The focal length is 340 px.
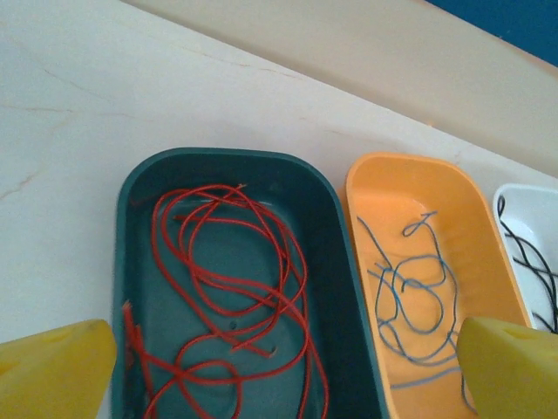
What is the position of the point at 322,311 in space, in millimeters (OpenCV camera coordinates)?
(35, 85, 284)

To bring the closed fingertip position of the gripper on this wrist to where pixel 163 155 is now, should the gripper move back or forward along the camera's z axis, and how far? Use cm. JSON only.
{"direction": "forward", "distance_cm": 14.4}

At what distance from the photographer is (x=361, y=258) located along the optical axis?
0.863ft

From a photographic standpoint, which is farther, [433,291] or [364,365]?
[433,291]

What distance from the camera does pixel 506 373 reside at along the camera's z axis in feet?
0.24

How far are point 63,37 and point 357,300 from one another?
0.35 meters

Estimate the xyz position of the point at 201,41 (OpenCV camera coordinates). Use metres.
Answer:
(-0.086, -0.186, 0.378)

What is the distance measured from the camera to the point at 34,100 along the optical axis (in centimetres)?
28.8

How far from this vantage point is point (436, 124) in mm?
477

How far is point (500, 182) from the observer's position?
1.545 feet

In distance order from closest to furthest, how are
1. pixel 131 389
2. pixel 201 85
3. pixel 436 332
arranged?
pixel 131 389 < pixel 436 332 < pixel 201 85

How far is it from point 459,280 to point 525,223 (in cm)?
15.9

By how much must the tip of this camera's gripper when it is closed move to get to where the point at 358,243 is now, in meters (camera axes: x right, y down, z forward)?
(0.060, -0.008, 0.175)

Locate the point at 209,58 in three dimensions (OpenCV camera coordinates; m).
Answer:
(-0.076, -0.164, 0.373)

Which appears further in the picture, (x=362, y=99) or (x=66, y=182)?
(x=362, y=99)

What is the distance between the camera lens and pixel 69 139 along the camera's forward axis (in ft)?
0.94

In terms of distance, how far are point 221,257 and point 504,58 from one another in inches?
14.73

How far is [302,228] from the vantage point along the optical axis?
0.31 metres

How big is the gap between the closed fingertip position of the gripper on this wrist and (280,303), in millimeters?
193

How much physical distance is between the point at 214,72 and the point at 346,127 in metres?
0.16

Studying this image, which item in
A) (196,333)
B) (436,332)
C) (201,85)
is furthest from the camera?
(201,85)

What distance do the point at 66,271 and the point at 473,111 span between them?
490 mm

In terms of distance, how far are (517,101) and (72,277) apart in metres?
0.52

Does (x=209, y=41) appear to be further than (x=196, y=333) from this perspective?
Yes

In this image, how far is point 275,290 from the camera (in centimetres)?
28.5

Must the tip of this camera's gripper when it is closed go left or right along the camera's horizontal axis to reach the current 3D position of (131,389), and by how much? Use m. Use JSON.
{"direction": "left", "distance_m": 0.096}

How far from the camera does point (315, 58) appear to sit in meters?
0.40
